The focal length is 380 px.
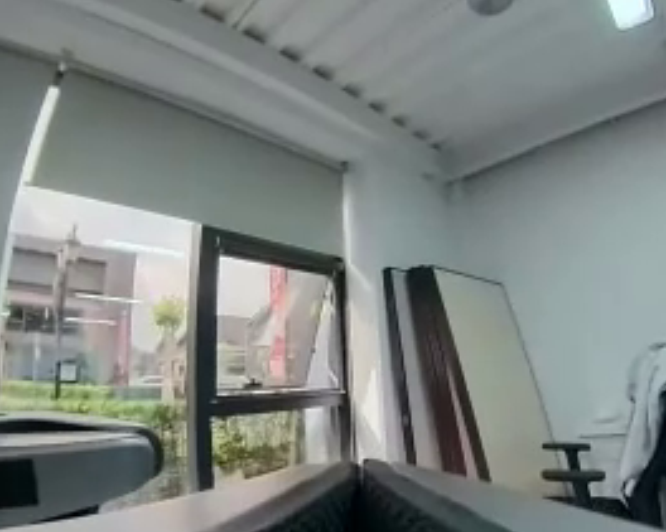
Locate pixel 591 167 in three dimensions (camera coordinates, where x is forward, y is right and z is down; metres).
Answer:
(2.575, 2.029, -0.781)

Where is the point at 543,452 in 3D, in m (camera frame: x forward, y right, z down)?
(2.316, 1.483, 1.336)

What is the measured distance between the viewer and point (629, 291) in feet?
7.454

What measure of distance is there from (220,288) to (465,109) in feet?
7.234

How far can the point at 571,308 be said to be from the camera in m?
2.579

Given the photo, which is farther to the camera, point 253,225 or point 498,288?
point 498,288

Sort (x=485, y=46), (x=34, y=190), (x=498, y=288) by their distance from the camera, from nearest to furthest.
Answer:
(x=34, y=190)
(x=485, y=46)
(x=498, y=288)

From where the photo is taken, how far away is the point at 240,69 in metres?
1.964

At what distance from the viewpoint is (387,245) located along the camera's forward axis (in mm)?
2712

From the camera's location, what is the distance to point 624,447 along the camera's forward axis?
4.499 ft

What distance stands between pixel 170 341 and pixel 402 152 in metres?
2.118

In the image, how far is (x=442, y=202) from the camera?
3.323 metres

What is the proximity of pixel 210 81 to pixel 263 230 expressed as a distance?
0.907 metres

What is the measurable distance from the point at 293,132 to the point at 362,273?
1.052 metres

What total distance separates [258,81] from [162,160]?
0.703m

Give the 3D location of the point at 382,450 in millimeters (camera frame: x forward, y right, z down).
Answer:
(2241, 301, 1162)

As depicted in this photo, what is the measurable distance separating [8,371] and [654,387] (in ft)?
9.545

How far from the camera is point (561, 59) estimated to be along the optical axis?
211.8 centimetres

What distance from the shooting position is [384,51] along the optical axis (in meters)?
2.167

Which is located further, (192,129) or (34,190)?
(192,129)

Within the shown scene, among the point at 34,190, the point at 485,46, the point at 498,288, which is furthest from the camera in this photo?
the point at 498,288

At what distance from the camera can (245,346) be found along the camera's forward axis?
218.6 cm

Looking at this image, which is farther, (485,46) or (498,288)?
(498,288)
